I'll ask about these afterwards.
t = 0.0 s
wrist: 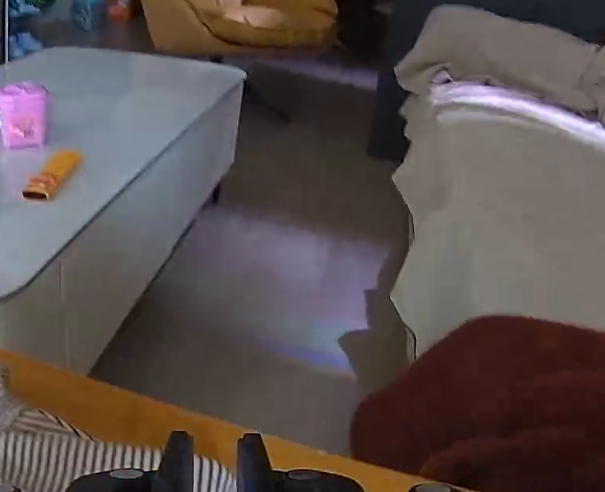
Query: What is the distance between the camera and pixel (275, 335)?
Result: 122.6 cm
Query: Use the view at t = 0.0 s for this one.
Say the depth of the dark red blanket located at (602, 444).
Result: 36.8 cm
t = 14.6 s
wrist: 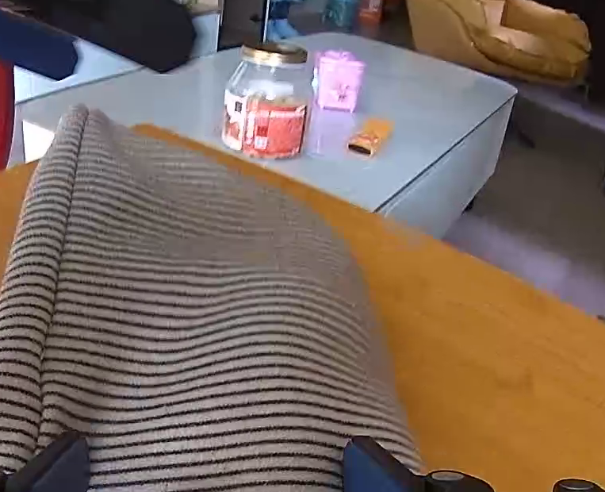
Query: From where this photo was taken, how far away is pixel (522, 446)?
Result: 25.1 cm
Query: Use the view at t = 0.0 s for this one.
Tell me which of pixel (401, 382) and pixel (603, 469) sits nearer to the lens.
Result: pixel (603, 469)
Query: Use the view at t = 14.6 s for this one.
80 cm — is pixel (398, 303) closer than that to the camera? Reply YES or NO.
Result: YES
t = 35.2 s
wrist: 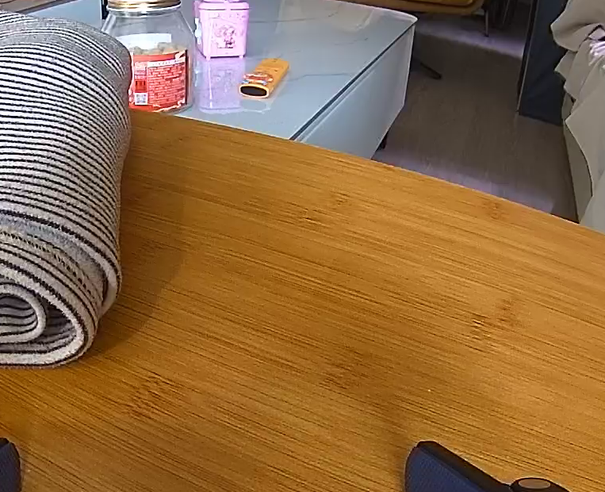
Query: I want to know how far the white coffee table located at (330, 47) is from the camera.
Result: 101.9 cm
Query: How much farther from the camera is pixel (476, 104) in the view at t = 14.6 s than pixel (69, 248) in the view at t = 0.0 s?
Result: 60.5 cm
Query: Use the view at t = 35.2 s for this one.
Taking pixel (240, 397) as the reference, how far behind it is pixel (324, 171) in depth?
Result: 13.3 cm
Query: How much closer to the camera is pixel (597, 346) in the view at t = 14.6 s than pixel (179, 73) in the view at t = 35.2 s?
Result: 32.5 cm
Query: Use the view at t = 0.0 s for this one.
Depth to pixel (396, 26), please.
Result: 203.8 cm
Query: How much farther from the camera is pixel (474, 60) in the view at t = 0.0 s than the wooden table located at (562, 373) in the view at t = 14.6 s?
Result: 150.0 cm
